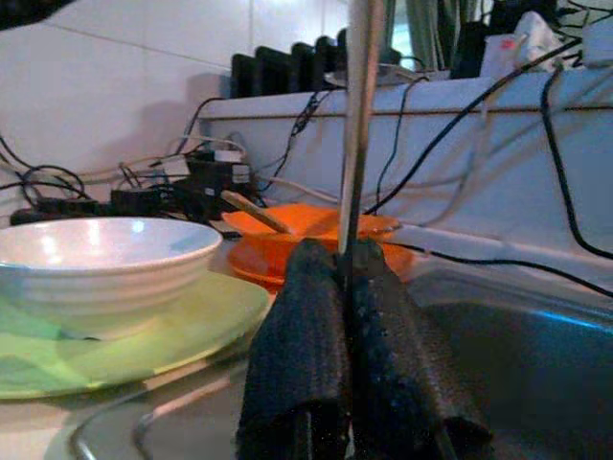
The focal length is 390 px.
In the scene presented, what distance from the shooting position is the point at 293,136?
2.227 ft

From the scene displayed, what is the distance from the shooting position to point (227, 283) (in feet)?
1.173

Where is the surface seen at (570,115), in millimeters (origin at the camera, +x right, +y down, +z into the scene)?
(278, -111, 396)

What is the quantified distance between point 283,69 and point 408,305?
0.785 meters

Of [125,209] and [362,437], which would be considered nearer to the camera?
[362,437]

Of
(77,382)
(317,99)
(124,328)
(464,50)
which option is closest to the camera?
(77,382)

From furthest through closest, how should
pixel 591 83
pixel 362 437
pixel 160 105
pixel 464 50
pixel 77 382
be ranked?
pixel 160 105, pixel 464 50, pixel 591 83, pixel 77 382, pixel 362 437

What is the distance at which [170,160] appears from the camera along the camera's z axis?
705mm

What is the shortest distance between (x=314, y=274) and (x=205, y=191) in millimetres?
653

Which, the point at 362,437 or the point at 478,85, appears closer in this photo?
the point at 362,437

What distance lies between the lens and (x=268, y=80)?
78.1 cm

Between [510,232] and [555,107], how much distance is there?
0.145 metres

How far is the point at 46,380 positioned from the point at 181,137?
0.698 m

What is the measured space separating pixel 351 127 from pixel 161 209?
22.55 inches

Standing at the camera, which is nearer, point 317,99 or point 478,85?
point 478,85

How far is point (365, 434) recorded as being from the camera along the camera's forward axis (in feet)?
0.201

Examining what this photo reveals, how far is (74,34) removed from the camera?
68.0 cm

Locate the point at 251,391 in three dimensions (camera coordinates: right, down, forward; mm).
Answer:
(-8, 27, 60)

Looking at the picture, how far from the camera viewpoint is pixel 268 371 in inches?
2.37

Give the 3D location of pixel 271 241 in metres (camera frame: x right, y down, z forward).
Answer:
(-0.031, 0.017, 0.368)

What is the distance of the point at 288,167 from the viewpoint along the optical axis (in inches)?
27.46

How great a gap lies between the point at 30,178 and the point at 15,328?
0.500 metres

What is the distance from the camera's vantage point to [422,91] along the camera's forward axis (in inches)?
19.41
